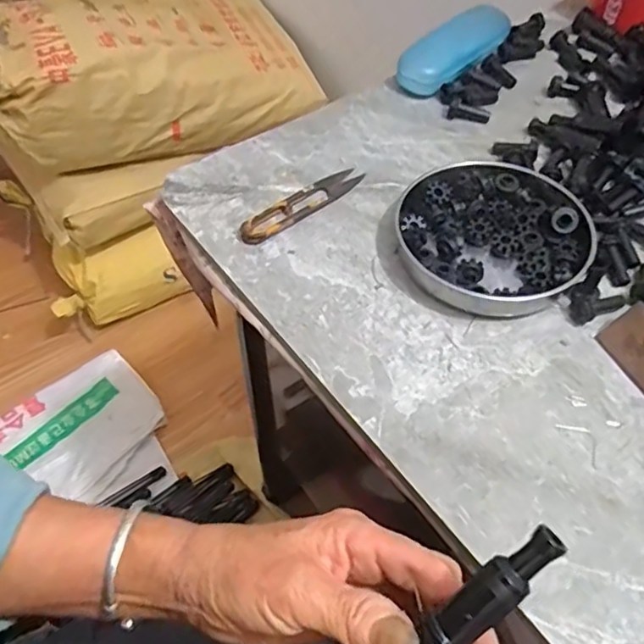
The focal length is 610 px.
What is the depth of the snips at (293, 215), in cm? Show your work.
Edges: (243, 242), (364, 173)
Real size ≈ 11.0 cm
Size in pixels = √((364 - 243)² + (242 - 173)²) = 139 px
Depth = focal length × real size / size in pixels = 610 × 11.0 / 139 = 48.3 cm
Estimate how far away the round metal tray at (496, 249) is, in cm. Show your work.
Edges: (397, 238), (597, 238)
Real size ≈ 14.8 cm
Size in pixels = 597 - 397 = 200 px
Depth = focal length × real size / size in pixels = 610 × 14.8 / 200 = 45.1 cm
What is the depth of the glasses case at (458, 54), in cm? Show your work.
Edges: (399, 86), (503, 12)
Real size ≈ 12.5 cm
Size in pixels = √((503 - 399)² + (86 - 12)²) = 128 px
Depth = focal length × real size / size in pixels = 610 × 12.5 / 128 = 59.6 cm
